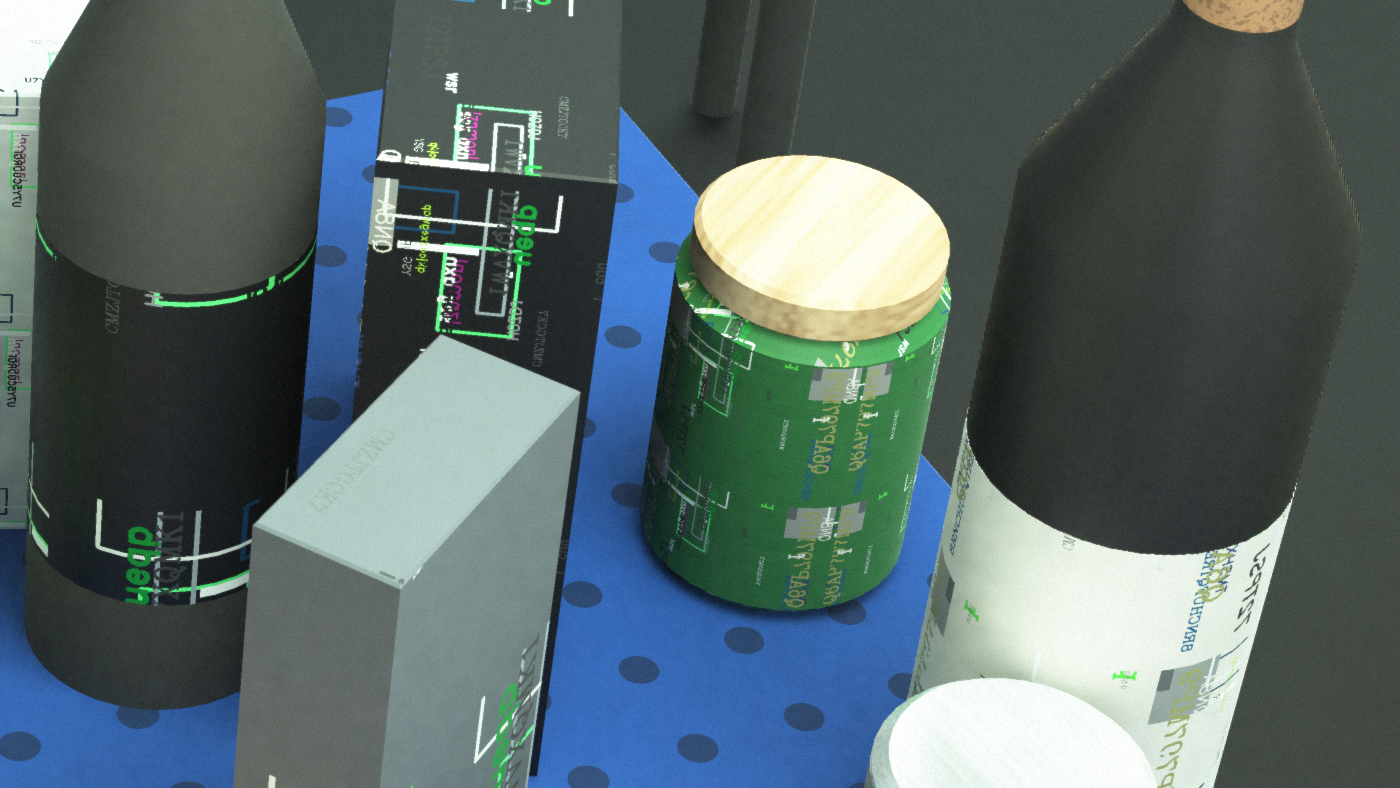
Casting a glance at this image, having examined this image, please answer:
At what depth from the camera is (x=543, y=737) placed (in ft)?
3.929

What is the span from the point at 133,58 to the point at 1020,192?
0.759 feet

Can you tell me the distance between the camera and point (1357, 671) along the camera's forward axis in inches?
88.36

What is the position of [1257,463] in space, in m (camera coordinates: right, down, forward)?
(0.141, 0.018, 1.042)

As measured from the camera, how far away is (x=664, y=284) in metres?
1.377

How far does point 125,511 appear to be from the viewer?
3.744 feet

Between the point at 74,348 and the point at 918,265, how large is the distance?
0.813 feet

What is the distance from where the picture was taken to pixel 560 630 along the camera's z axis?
1.235 metres

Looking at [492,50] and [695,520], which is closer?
[492,50]

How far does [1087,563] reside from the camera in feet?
3.465

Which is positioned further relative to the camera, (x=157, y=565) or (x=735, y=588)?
(x=735, y=588)

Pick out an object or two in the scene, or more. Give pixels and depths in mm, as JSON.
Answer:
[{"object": "jar", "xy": [795, 383], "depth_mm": 1192}]

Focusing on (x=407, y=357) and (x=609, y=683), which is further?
(x=609, y=683)

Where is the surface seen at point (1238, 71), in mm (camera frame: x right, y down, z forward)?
(129, -78, 994)

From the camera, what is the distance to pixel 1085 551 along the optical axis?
105.4cm

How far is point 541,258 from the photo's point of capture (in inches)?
42.11

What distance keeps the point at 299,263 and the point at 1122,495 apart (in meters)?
0.235

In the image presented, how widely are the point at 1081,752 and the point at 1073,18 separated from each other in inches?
67.47
